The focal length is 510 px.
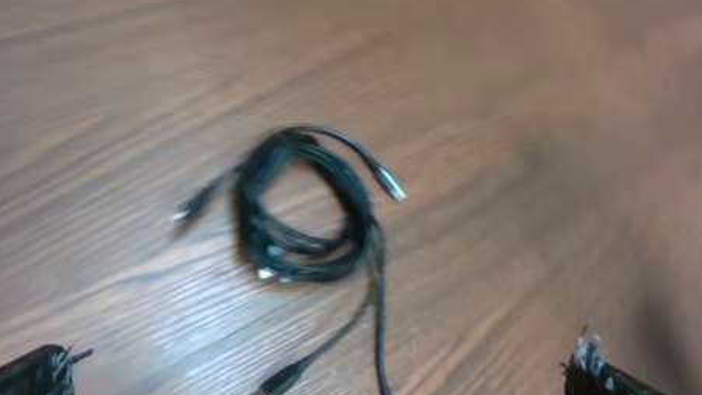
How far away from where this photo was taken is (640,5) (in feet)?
2.282

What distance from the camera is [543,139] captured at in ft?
1.750

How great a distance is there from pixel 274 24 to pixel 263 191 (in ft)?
0.564

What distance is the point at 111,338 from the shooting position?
326 millimetres

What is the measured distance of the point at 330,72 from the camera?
0.473m

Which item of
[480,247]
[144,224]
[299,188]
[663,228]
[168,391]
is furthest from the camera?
[663,228]

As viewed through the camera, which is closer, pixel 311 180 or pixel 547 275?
pixel 311 180

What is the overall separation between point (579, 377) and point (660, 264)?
19.91 inches

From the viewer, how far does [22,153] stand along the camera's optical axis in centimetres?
35.0

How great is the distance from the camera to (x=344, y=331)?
38.2cm

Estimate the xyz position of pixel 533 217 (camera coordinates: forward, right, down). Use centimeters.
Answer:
(48.8, 17.2, 1.9)

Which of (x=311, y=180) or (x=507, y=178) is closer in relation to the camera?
(x=311, y=180)

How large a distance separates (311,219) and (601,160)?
33.4 centimetres

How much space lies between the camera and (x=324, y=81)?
18.33 inches

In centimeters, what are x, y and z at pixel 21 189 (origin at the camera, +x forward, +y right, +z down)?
(34.1, -23.0, -0.5)

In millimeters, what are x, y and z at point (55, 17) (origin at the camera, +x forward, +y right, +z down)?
(399, -241, -147)

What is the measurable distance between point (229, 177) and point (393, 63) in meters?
0.209

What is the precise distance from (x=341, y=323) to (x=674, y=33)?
2.046ft

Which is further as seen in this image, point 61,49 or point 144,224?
point 61,49

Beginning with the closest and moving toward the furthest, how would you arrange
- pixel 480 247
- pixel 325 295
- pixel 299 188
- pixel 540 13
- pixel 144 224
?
1. pixel 144 224
2. pixel 325 295
3. pixel 299 188
4. pixel 480 247
5. pixel 540 13

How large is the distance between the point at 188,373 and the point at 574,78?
1.672 feet

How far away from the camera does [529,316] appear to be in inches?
17.50

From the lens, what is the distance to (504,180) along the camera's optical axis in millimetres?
493
